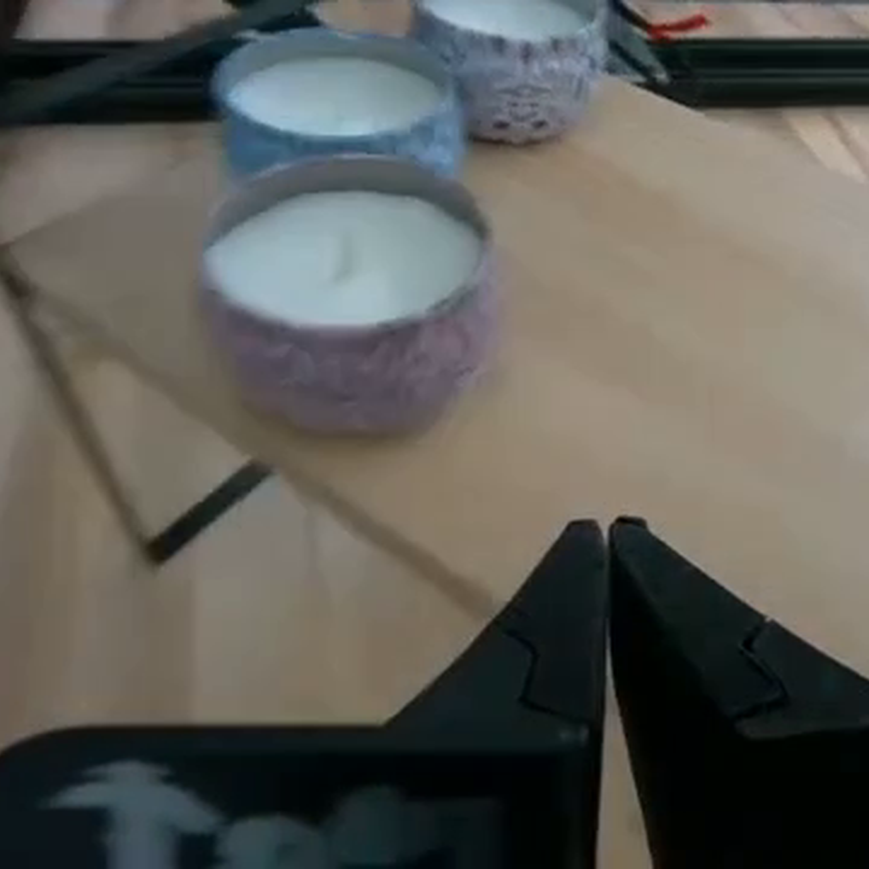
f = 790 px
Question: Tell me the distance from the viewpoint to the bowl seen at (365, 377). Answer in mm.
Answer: 148 millimeters.

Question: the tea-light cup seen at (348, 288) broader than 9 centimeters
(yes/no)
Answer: No.

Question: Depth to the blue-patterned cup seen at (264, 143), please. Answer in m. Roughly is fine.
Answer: 0.18 meters.

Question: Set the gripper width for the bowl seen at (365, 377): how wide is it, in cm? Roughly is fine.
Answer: 6 centimeters.

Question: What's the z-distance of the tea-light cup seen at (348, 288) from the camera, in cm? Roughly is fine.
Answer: 15 centimeters.

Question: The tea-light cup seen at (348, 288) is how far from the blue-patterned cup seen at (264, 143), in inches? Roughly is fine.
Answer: 2 inches.

